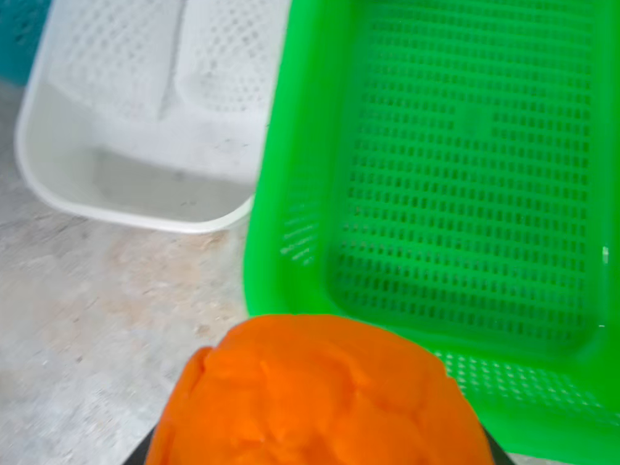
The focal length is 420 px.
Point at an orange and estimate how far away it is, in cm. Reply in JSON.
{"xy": [318, 443], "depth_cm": 6.0}
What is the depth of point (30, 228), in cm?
31.5
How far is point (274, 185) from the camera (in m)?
0.213
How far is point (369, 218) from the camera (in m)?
0.303
